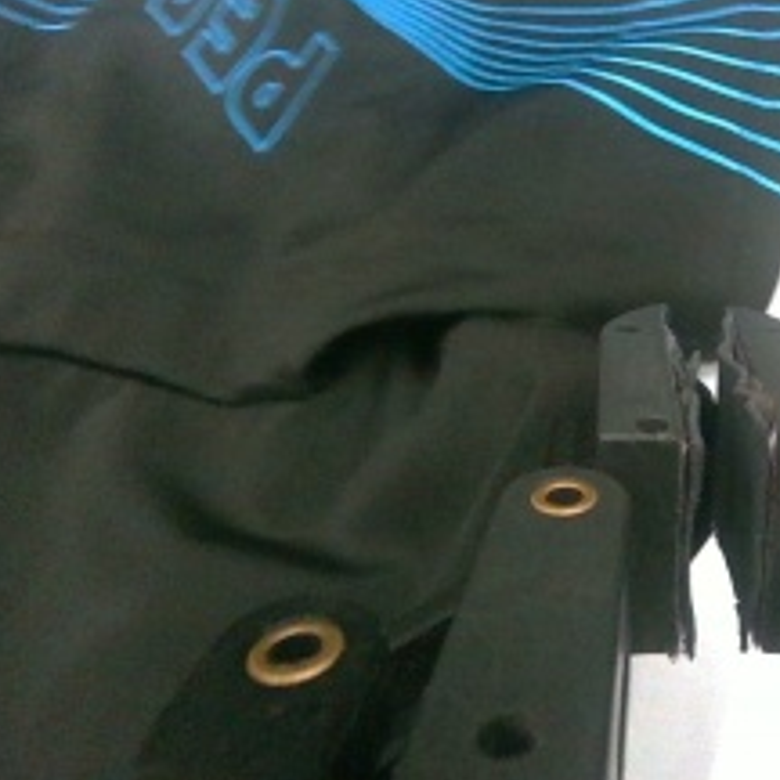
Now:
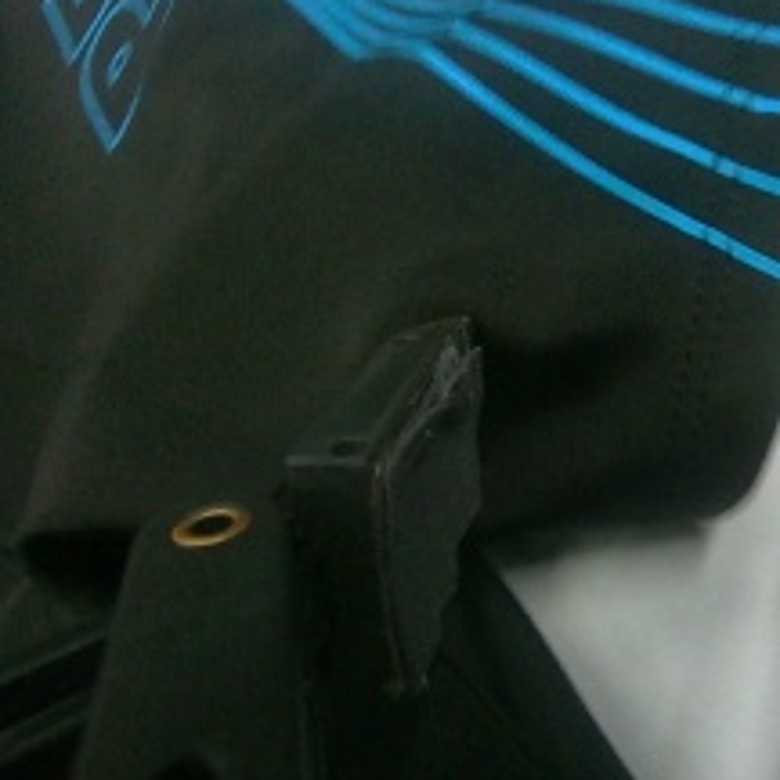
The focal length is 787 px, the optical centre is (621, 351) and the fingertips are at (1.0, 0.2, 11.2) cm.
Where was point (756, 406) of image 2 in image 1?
[772, 262]
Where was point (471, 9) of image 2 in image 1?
[583, 59]
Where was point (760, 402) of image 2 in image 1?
[774, 260]
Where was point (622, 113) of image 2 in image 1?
[692, 109]
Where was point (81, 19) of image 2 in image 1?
[223, 63]
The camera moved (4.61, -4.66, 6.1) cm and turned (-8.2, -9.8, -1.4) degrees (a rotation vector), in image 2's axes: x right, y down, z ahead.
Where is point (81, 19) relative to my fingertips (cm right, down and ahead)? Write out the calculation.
In image 1: (223, 63)
Lens distortion: small
With the camera's turn undone = (223, 63) rotated by (8.2, 9.8, 1.4) degrees = (369, -56)
Disparity in x = 369 - 81 = 288 px
Pixels from centre = 369 - 621 = -252 px
Depth = (focal length * move right - pixels from centre * move ahead) / disparity = (787 * 4.61 - (-252) * 6.1) / 288 = (3628.07 - (-1537.2)) / 288 = 5165.27 / 288 = 17.9 cm
Right of the camera ≈ -12.4 cm
Down from the camera ≈ -7.7 cm
From the fingertips = (right, down, depth) - fingertips = (-12.4, -7.7, 17.9) - (1.0, 0.2, 11.2) = (-13.4, -7.9, 6.7) cm
If I closed now, would that point be between the fingertips? no
